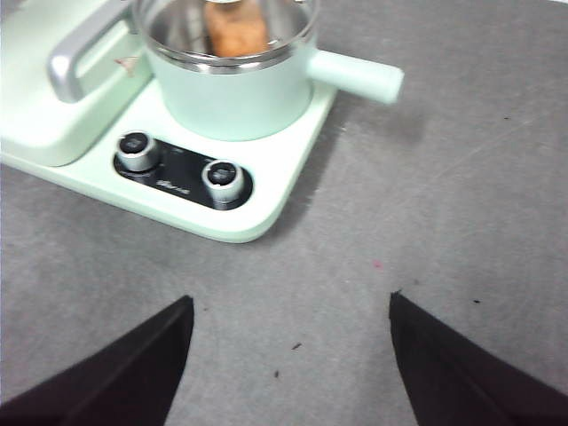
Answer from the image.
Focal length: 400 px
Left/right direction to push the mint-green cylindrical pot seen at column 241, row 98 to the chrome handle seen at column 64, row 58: left.
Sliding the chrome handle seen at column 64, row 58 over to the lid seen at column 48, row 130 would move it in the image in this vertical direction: down.
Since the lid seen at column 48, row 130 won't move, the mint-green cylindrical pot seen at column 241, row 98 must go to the left in the image to meet it.
